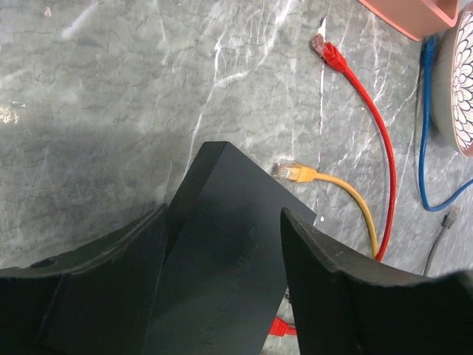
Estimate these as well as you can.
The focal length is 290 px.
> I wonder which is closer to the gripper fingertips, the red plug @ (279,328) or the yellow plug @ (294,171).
the yellow plug
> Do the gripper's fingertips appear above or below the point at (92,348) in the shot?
above
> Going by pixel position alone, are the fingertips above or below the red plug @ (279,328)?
above
